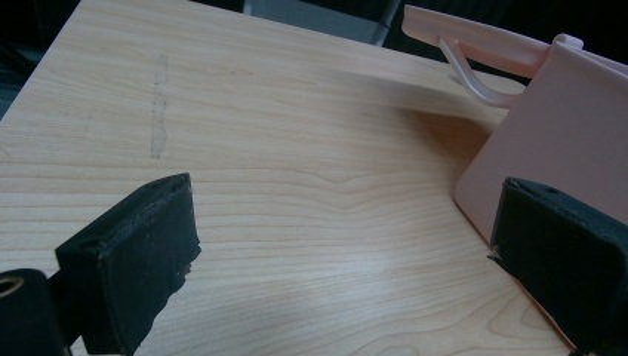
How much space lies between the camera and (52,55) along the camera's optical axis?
0.826 feet

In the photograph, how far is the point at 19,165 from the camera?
172 mm

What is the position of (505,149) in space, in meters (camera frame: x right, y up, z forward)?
(0.139, 0.021, 0.232)

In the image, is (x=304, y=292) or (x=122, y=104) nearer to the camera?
(x=304, y=292)

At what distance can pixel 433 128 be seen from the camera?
0.373m

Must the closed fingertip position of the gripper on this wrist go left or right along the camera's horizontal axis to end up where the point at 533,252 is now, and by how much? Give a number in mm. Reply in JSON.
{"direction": "right", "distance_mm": 44}

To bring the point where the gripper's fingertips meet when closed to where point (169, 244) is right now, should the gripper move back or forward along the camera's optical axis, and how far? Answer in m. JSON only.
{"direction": "back", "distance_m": 0.037}

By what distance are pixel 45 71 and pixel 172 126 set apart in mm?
104

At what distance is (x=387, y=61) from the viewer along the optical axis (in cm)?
50.6

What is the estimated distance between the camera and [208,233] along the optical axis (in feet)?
0.579

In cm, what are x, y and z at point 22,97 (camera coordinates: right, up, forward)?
(-19.1, 5.3, 20.9)

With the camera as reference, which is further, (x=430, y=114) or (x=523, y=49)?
(x=430, y=114)

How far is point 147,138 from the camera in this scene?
21.7 cm

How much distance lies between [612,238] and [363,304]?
129 millimetres

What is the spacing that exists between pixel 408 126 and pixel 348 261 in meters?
0.211

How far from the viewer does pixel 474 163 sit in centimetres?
25.4

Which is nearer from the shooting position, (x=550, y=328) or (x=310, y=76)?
(x=550, y=328)

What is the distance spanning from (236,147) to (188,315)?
0.127 m

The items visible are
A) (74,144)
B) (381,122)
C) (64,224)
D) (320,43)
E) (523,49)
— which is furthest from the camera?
(320,43)

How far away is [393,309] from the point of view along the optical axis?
17.7 centimetres

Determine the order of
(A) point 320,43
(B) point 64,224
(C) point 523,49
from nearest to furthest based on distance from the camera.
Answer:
1. (B) point 64,224
2. (C) point 523,49
3. (A) point 320,43

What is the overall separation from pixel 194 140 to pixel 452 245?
0.657 feet

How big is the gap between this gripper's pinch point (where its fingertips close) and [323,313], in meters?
0.079

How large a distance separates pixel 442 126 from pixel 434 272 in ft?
0.744

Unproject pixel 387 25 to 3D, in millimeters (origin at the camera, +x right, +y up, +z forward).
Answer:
(359, 748, 1574)

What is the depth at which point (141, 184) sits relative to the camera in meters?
0.187

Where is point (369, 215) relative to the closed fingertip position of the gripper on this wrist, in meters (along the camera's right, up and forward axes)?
(0.029, -0.019, 0.114)
